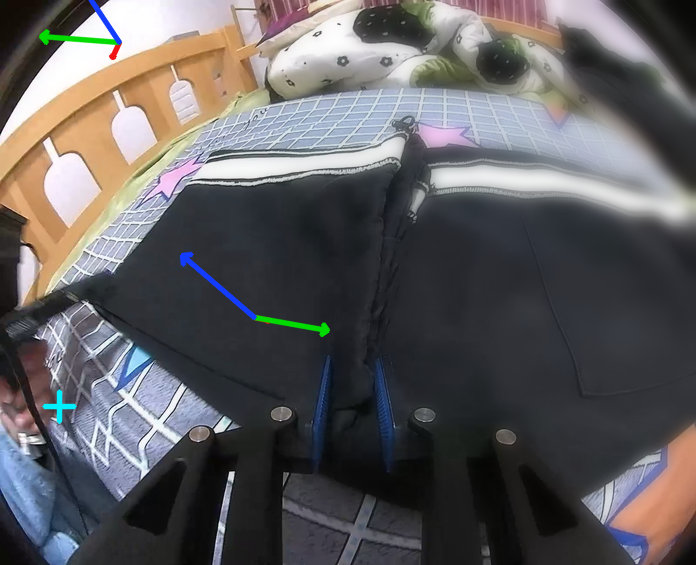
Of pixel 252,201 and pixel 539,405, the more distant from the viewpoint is pixel 252,201.
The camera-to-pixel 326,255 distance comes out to 16.7 cm.
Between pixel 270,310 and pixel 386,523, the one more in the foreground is pixel 386,523.
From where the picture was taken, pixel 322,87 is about 51.4 cm away.
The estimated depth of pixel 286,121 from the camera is 43.5 cm.
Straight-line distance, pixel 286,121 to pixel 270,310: 45.8 cm.
